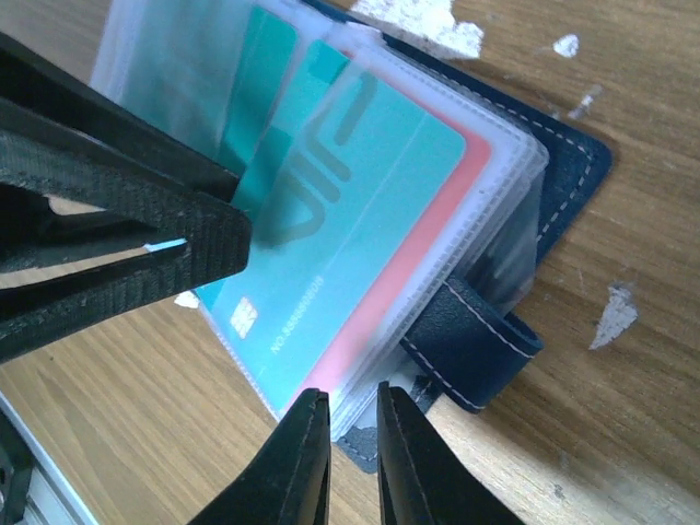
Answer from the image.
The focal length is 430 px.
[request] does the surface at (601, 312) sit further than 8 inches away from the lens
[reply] no
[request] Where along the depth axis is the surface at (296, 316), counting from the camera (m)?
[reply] It's roughly 0.114 metres from the lens.
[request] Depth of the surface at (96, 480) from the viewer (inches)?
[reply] Close to 8.2 inches.
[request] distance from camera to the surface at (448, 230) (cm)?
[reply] Its depth is about 8.9 centimetres.
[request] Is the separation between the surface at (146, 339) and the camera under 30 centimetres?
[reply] yes
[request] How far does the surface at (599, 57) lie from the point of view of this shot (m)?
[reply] Maybe 0.087 metres.
